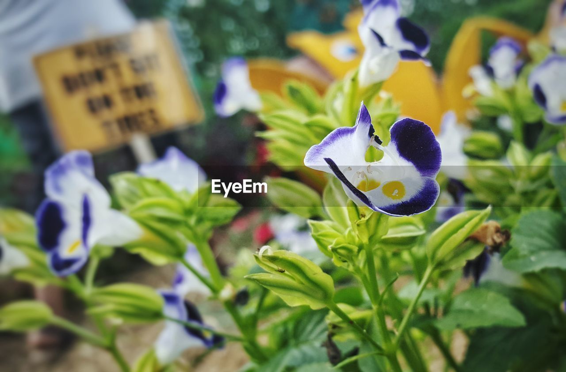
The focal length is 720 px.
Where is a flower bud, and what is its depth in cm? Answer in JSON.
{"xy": [293, 279], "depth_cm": 15.0}
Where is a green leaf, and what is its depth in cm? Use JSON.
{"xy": [480, 311], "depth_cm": 16.6}
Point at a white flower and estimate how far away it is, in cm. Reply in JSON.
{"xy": [78, 215], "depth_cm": 18.9}
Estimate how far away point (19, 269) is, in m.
0.231
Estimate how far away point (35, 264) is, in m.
0.226
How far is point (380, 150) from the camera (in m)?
0.139
